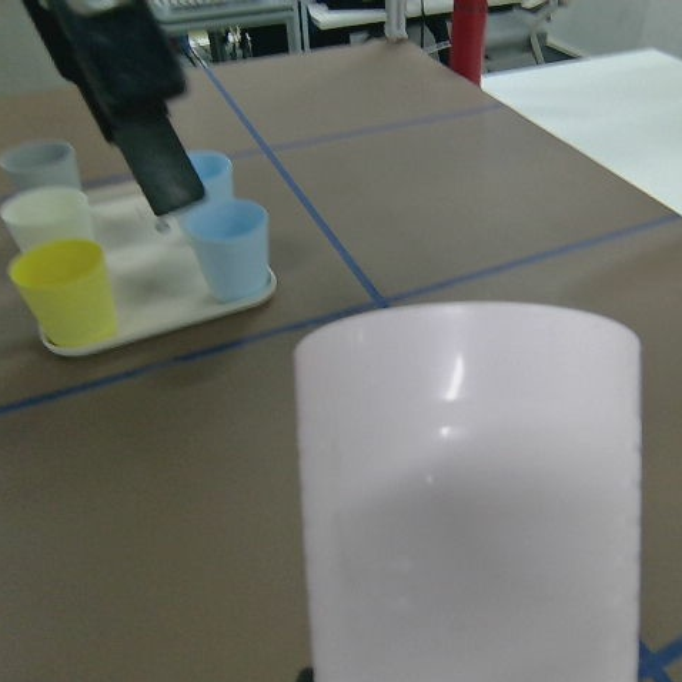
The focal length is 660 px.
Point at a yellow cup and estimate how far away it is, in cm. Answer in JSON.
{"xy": [60, 278], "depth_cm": 60.2}
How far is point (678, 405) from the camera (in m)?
0.556
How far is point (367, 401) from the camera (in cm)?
10.7
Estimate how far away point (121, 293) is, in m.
0.672
